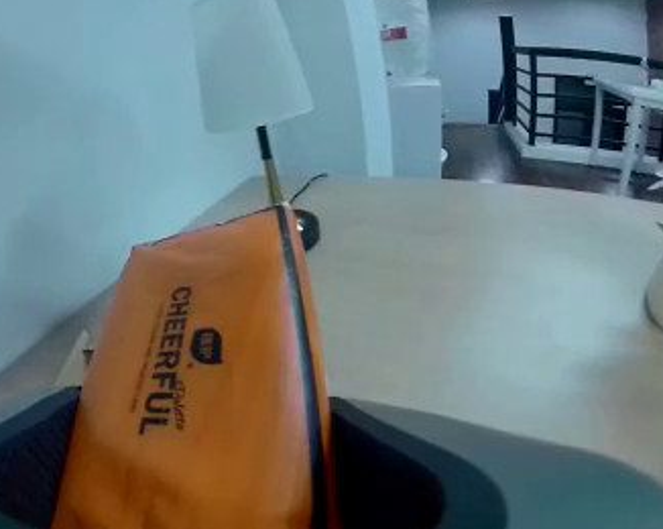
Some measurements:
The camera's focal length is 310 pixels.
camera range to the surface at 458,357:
33cm
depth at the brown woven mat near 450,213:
brown woven mat not found
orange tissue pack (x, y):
204,422
